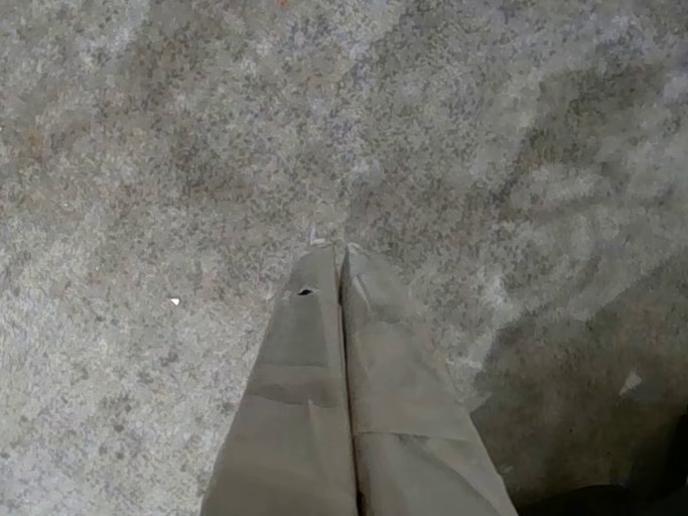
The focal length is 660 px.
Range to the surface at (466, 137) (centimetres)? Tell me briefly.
That's 47.9 cm.
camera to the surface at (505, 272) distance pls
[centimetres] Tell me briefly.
Around 50.2 cm.
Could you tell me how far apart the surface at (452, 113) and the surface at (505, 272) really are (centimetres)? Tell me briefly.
Straight line: 12.4 cm.
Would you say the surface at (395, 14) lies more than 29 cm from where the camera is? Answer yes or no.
yes
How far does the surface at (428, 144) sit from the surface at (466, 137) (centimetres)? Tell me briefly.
About 2.7 cm, straight-line.
